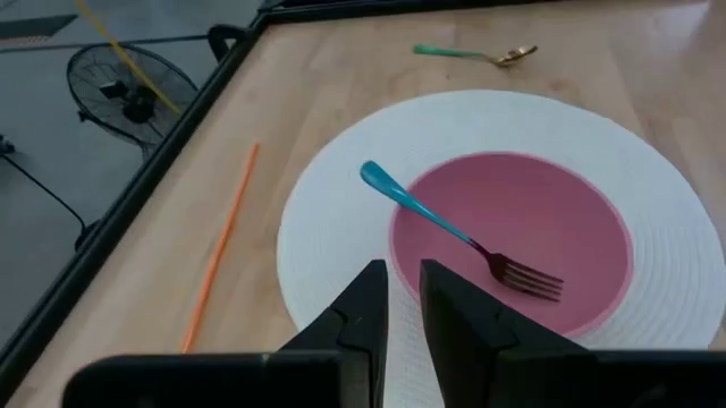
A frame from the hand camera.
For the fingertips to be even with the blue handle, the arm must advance 15.7 centimeters.
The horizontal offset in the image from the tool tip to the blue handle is 0.5 centimeters to the left.
